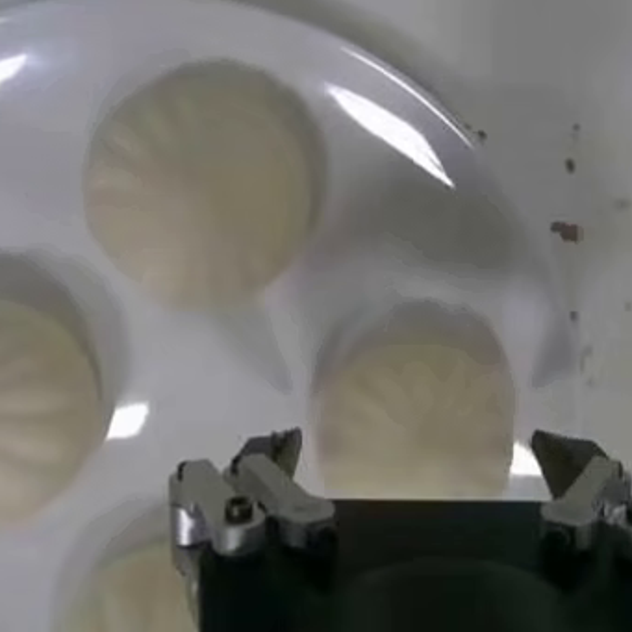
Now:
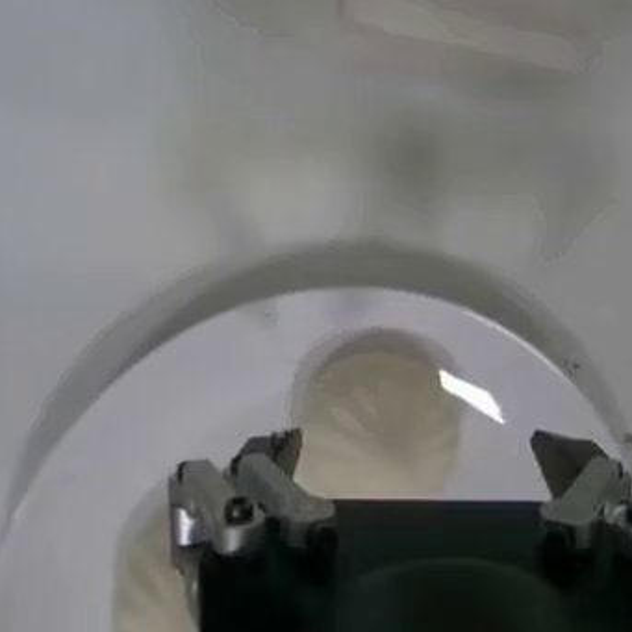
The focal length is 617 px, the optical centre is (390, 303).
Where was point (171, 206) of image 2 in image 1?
out of view
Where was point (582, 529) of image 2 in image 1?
on the gripper
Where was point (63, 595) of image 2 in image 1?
out of view
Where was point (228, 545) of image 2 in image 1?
on the gripper
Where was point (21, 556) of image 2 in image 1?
out of view
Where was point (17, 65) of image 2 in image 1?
out of view
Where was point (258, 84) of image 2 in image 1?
out of view
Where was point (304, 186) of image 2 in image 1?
out of view
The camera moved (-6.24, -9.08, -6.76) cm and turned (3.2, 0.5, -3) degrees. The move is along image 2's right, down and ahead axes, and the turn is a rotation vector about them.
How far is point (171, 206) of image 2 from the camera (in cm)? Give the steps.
Same point in image 1: out of view, so can't triangulate
Estimated depth: about 29.4 cm
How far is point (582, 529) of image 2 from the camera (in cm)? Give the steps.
Same point in image 1: it moves with the camera, so can't triangulate
Estimated depth: about 14.8 cm
